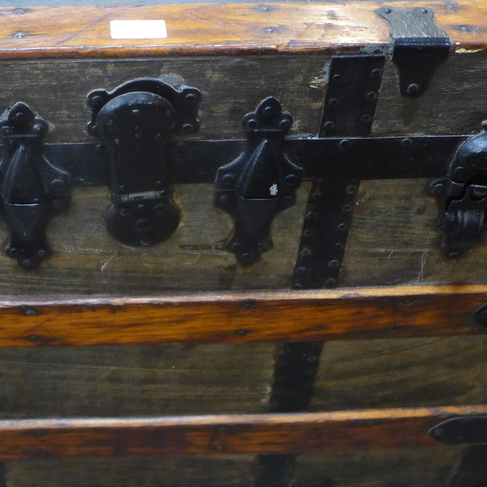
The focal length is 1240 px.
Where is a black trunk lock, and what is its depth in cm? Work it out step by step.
Position in the image: (142, 154)
Opposite edges: (138, 247), (144, 78)
Size in pixels = √((144 − 138)² + (247 − 78)²) = 169 px
Actual size ≈ 12.8 cm
Distance = focal length × actual size ÷ size in pixels = 1240 × 12.8 ÷ 169 = 93.9 cm
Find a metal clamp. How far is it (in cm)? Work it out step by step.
Position in the image: (24, 186)
Opposite edges: (21, 101), (29, 267)
Size in pixels = √((29 − 21)² + (267 − 101)²) = 166 px
Actual size ≈ 12.9 cm
Distance = focal length × actual size ÷ size in pixels = 1240 × 12.9 ÷ 166 = 96.4 cm
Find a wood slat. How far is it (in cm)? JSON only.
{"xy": [100, 44], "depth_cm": 91.3}
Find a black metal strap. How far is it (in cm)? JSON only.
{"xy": [95, 169], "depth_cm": 96.6}
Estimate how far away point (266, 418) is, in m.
1.138
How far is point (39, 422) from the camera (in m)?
1.129
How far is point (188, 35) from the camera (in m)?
0.924
